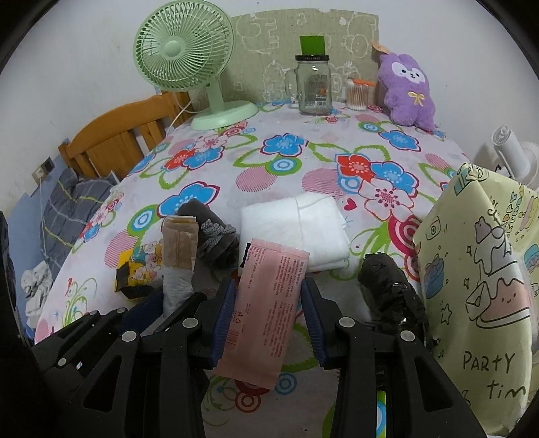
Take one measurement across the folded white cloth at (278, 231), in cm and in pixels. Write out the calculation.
Real size ≈ 8.9 cm
Endpoints: (240, 230), (346, 233)
Size in the image = sqrt((346 - 240)^2 + (233 - 230)^2) = 106 px
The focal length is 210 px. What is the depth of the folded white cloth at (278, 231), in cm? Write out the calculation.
Distance = focal length * real size / size in the image = 210 * 8.9 / 106 = 17.6 cm
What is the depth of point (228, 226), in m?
0.167
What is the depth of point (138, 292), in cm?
15.5
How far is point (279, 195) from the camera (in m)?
0.233
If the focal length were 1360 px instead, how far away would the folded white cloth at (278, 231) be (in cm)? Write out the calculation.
Distance = focal length * real size / size in the image = 1360 * 8.9 / 106 = 114.2 cm
